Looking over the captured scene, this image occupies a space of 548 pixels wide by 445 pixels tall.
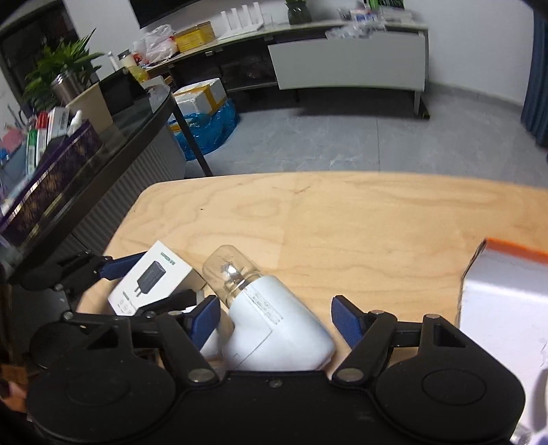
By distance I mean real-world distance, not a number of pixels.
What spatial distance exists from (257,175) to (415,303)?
20.8 cm

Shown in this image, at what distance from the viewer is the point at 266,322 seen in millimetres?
124

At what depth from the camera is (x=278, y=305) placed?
0.13 m

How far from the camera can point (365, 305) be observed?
16.8cm

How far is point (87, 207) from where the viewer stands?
28.7 cm

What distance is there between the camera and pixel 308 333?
12.1 cm

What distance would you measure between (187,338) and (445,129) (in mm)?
1228

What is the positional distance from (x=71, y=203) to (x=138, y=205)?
10.5 cm

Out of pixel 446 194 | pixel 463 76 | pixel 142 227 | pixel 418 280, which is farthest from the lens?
pixel 463 76

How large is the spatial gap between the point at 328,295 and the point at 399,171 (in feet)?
2.49

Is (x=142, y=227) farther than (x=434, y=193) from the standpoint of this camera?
Yes

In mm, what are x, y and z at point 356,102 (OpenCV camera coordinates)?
(406, -698, 1105)

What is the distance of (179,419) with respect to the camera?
40 mm

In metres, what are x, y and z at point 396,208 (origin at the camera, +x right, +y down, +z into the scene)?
(0.109, -0.028, 0.209)

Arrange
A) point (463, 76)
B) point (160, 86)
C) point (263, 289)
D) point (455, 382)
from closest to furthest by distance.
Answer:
point (455, 382), point (263, 289), point (160, 86), point (463, 76)

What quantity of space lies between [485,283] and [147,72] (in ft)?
5.10

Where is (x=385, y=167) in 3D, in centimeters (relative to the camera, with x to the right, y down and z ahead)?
(38.0, -25.3, 79.9)

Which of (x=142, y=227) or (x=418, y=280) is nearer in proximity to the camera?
(x=418, y=280)

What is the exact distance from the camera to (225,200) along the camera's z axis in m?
0.27

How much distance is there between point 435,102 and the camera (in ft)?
3.30

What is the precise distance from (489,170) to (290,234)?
0.96 m

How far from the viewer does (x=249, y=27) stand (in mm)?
984

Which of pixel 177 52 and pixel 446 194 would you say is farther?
pixel 177 52
